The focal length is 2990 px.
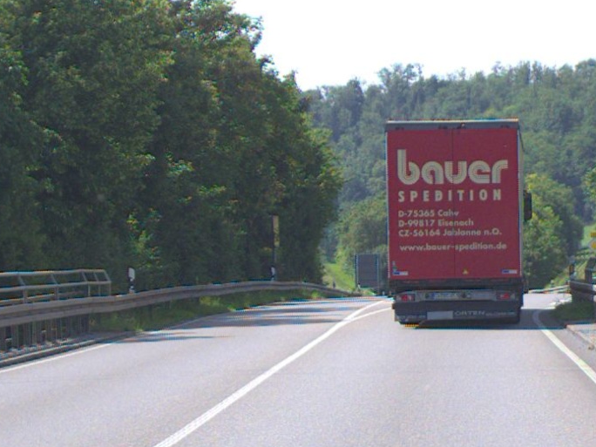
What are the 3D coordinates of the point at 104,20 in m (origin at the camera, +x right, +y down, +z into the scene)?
(-4.32, -4.52, 67.10)

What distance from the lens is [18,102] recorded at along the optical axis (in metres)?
58.6

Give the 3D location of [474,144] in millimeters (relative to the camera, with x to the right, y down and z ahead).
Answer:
(3322, -1480, 56194)

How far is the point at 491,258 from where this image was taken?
56237 mm

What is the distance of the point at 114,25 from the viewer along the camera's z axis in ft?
221

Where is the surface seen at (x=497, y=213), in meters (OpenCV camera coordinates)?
(3.75, -0.17, 56.20)

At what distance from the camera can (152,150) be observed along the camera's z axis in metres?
73.5

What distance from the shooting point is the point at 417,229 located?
5602 cm

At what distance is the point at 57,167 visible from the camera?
6350cm

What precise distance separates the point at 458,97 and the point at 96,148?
1321 cm

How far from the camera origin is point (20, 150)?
5898cm

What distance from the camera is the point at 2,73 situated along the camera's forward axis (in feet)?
197

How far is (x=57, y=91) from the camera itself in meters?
66.7

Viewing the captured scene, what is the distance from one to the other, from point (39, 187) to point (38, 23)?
169 inches

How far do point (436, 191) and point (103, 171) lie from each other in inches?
518

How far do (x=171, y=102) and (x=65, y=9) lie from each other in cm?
316
